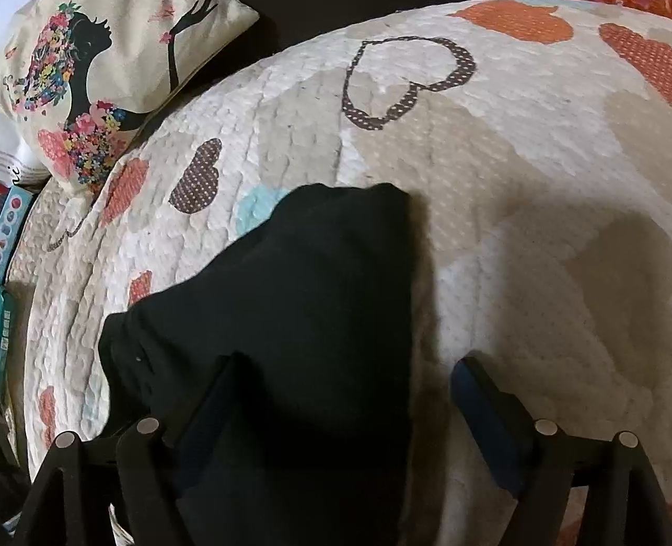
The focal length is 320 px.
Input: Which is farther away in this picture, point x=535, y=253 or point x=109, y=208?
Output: point x=109, y=208
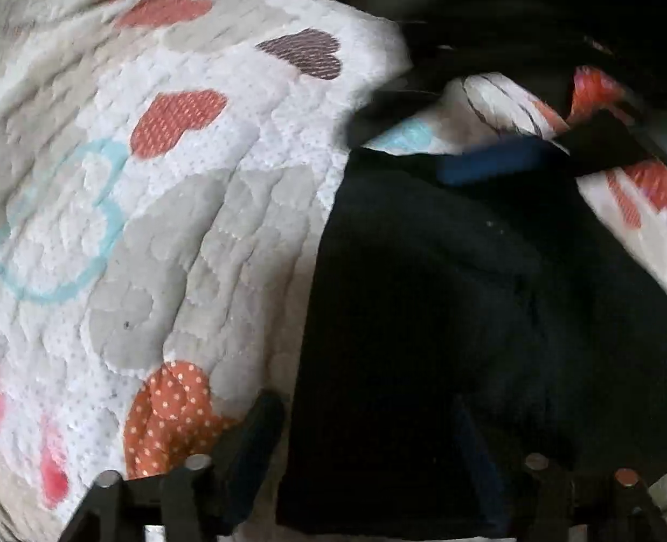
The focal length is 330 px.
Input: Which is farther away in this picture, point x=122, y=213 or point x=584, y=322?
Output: point x=584, y=322
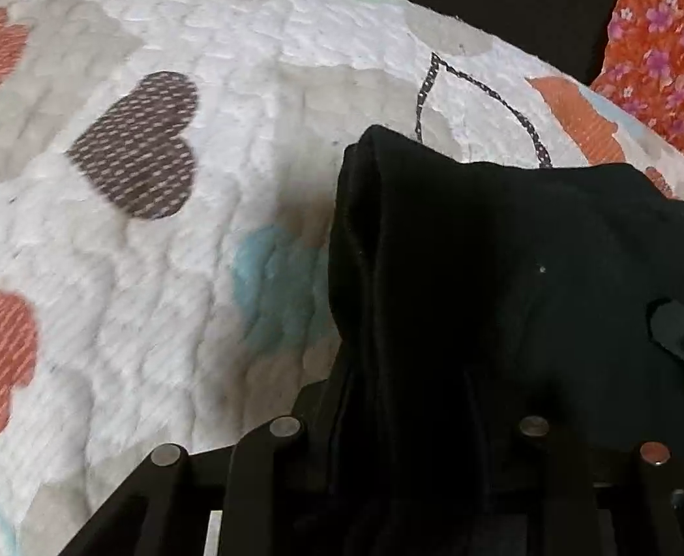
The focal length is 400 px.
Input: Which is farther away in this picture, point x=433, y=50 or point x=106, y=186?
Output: point x=433, y=50
